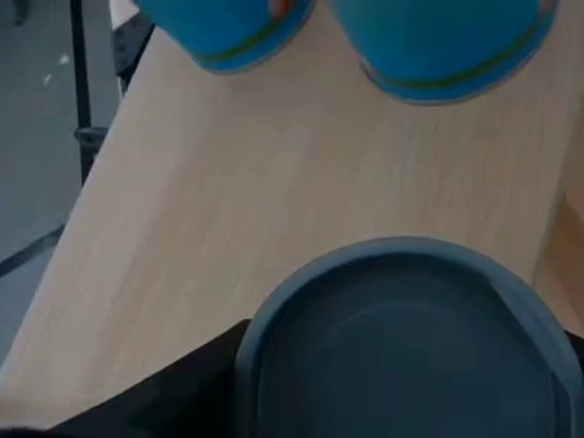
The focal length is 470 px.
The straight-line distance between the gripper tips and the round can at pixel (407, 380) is 2.5 cm.
